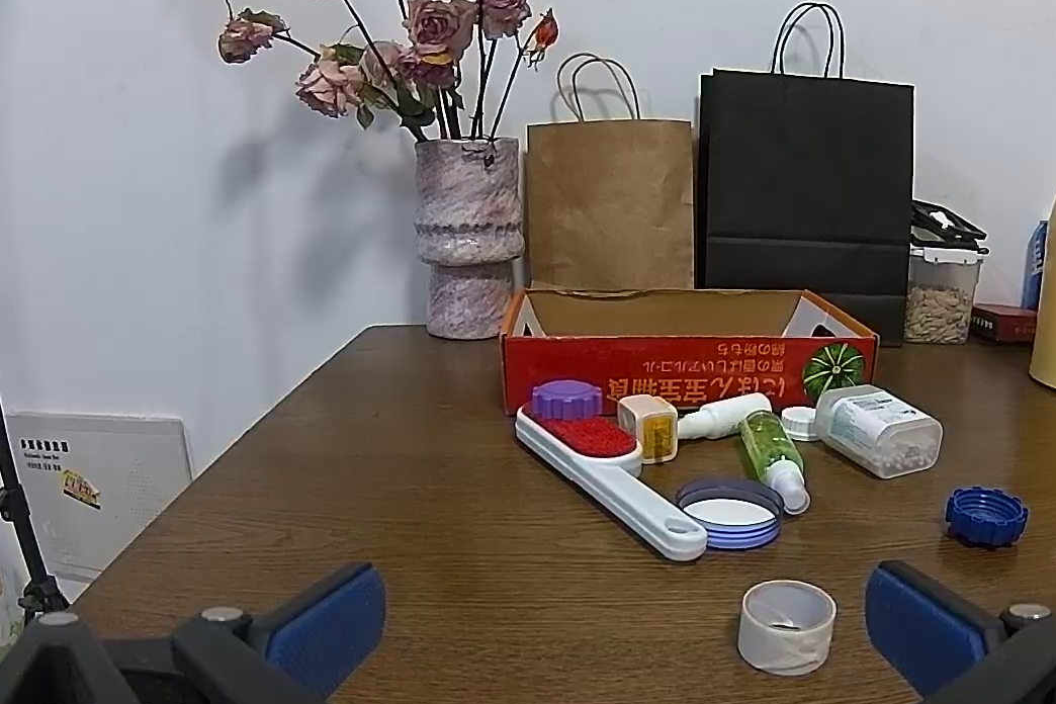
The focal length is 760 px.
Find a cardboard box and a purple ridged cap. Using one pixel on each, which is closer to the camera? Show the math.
Cardboard box: pixel (690, 348), depth ≈ 62.2 cm
Purple ridged cap: pixel (566, 398), depth ≈ 54.7 cm
Compare the depths: 54.7 < 62.2
Closer to the camera: purple ridged cap
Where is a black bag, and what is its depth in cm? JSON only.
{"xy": [802, 183], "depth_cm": 84.1}
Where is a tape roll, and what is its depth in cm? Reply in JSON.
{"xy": [785, 617], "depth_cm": 34.3}
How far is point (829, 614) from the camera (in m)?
0.327
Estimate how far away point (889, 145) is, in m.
0.825
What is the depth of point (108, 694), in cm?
6.3
